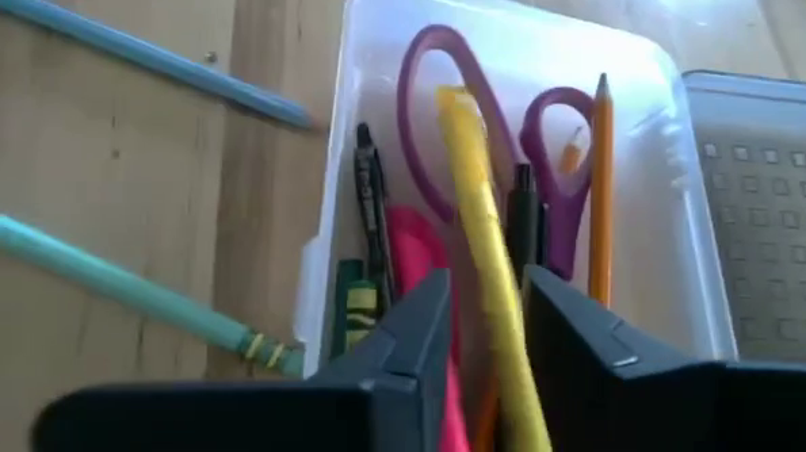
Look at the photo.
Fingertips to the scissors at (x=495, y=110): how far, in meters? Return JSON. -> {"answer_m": 0.075}
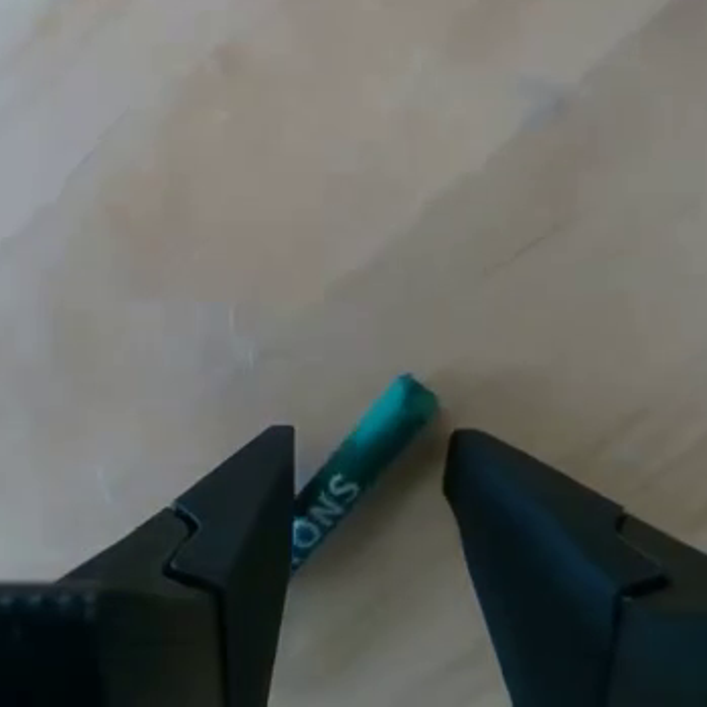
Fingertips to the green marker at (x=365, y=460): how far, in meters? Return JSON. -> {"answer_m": 0.013}
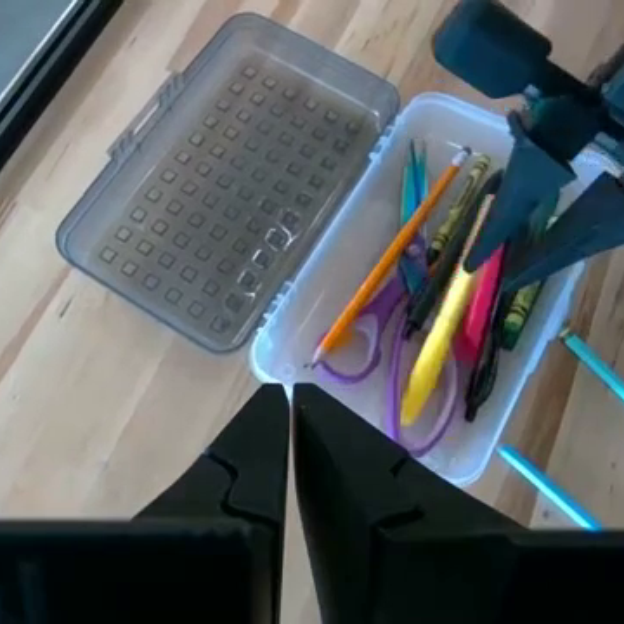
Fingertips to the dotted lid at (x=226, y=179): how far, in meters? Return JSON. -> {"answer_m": 0.307}
